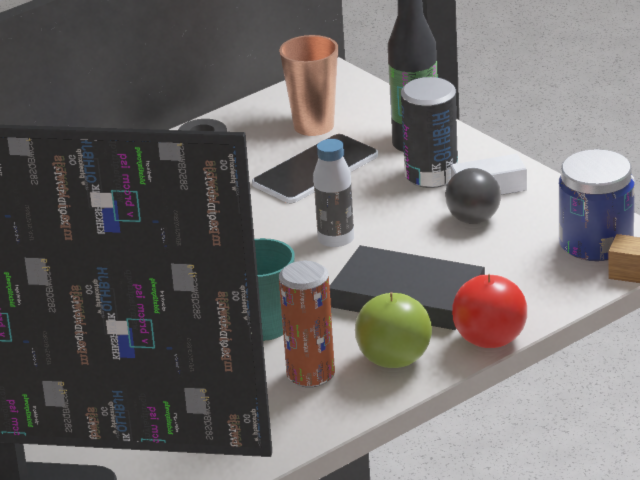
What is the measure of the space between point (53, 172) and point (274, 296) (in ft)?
1.656

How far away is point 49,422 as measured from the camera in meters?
2.438

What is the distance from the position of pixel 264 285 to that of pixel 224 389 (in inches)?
13.73

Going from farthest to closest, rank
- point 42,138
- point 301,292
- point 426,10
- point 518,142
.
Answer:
point 518,142 > point 426,10 > point 301,292 > point 42,138

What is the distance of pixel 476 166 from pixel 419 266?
22.2cm

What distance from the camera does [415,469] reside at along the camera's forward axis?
374.9cm

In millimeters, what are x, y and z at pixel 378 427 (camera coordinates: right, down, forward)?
(62, 198, 2619)

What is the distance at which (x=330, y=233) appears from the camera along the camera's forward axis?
2.915m

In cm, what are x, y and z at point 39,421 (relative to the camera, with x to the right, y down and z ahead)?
(-27.6, 17.8, 243.9)

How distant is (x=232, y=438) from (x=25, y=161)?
0.349 metres

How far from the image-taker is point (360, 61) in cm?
488.2

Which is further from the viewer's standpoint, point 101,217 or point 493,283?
point 493,283

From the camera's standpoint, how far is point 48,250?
2.328 metres

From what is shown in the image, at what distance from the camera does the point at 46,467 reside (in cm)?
257.2

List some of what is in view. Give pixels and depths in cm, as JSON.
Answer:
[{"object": "ball", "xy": [473, 195], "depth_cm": 290.7}, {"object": "box", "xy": [402, 278], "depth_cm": 281.0}]

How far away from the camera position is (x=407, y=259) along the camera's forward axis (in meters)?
2.844

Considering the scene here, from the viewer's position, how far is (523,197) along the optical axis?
9.828ft

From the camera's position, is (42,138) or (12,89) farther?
(12,89)
